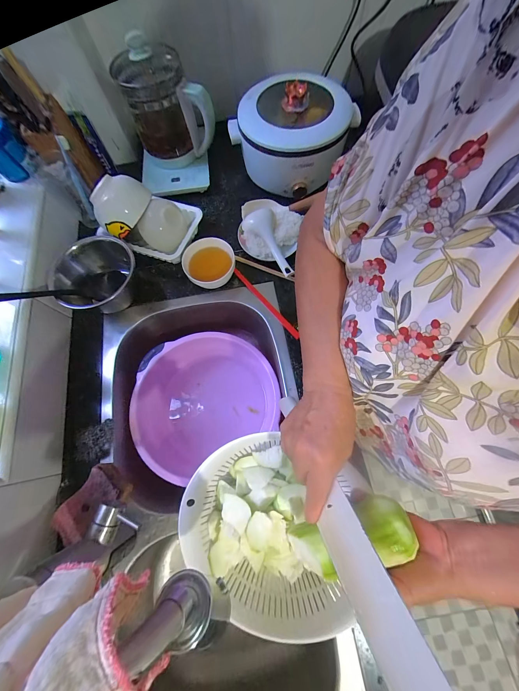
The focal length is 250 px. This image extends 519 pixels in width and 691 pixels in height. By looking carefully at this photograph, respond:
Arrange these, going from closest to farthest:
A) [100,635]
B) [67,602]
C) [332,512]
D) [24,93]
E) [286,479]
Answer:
[100,635] → [67,602] → [332,512] → [286,479] → [24,93]

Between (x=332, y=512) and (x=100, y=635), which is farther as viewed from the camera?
(x=332, y=512)

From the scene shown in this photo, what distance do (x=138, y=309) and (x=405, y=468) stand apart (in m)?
0.591

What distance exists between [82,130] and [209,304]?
502 millimetres

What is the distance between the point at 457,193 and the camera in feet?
0.557

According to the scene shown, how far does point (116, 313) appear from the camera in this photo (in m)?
0.568

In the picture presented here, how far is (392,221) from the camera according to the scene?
215mm

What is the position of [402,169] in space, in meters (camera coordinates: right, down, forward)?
(0.111, -0.136, 0.192)

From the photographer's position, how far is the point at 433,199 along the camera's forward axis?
0.180 metres

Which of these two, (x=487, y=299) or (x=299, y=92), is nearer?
(x=487, y=299)

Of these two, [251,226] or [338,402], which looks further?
[251,226]

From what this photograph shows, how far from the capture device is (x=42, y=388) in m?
0.484

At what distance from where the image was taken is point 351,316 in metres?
0.273

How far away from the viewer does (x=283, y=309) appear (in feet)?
1.871

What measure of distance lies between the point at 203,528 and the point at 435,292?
0.429 m

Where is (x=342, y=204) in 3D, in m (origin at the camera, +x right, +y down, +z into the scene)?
(0.082, -0.140, 0.245)

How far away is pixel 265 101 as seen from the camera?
0.588 metres

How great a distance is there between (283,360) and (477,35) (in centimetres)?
44.2

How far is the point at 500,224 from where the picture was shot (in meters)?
0.159

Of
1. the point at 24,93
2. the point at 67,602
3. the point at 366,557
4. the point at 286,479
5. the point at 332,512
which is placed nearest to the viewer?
the point at 67,602

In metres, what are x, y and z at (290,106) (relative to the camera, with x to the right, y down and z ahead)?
(0.069, -0.534, 0.554)

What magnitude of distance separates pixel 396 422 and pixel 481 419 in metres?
0.090

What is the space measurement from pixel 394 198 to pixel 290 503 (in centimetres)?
39.1
